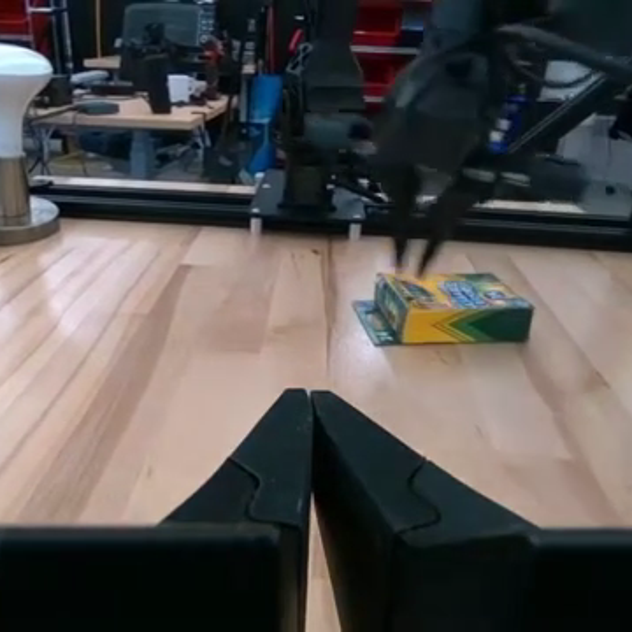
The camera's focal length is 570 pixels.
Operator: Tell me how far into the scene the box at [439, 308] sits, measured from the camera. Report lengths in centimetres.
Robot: I'd say 40.2 centimetres.
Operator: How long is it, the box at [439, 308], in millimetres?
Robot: 130 millimetres, roughly.
